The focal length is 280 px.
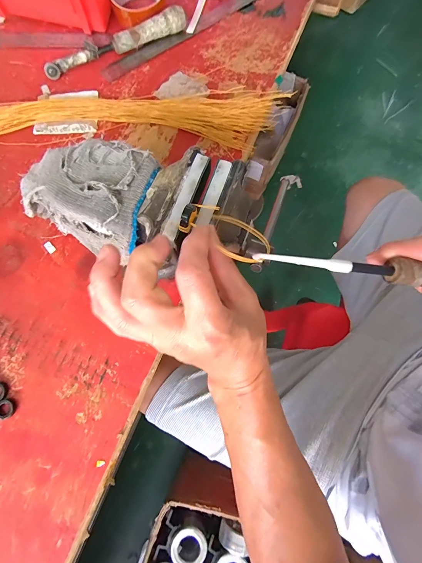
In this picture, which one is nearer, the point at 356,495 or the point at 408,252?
the point at 408,252

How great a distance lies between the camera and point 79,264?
0.345 m

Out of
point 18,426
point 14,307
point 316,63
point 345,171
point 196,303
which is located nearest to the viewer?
point 196,303

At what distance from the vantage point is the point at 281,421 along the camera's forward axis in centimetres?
23.8

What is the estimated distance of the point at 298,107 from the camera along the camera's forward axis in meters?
0.800

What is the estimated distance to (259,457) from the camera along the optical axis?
0.738 feet

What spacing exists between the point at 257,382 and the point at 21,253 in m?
0.327

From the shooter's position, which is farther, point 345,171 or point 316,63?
point 316,63

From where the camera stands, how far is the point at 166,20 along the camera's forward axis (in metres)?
0.419

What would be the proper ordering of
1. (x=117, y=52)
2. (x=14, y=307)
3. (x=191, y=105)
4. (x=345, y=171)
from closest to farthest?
(x=14, y=307) < (x=191, y=105) < (x=117, y=52) < (x=345, y=171)

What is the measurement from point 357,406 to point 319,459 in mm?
81

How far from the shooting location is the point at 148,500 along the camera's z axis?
943mm

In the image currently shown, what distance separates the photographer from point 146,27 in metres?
0.419

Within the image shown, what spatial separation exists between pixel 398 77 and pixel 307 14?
1.468m

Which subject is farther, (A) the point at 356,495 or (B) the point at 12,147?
(B) the point at 12,147

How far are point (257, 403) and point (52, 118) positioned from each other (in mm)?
460

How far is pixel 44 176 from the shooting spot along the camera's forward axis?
0.866ft

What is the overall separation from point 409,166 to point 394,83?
55.4 cm

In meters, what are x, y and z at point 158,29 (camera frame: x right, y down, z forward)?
(-0.080, -0.383, 0.424)

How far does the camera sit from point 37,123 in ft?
1.311

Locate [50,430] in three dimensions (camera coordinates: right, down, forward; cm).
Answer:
(-17.3, 16.1, 30.2)

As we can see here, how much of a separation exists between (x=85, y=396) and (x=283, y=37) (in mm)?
591

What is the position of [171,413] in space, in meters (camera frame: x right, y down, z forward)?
(-0.057, 0.190, 0.404)
